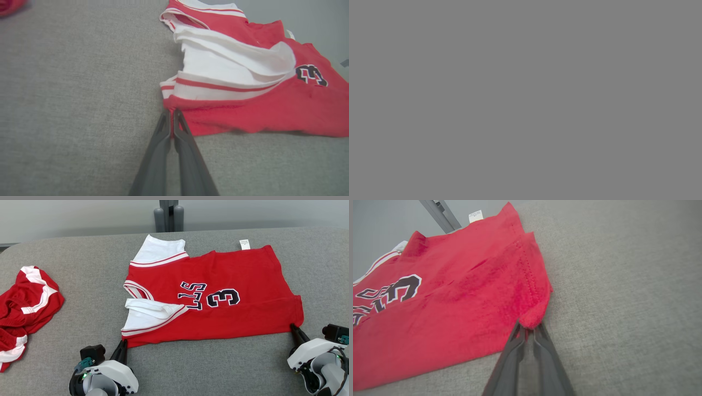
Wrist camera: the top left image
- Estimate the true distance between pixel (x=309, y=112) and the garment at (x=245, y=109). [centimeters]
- 10.0 cm
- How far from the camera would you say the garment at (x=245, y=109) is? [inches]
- 5.1 in
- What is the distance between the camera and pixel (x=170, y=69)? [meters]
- 0.139 m
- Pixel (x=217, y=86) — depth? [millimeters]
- 105 mm
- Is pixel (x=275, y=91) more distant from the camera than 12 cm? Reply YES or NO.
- YES
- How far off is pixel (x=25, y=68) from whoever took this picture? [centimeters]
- 10.0 cm
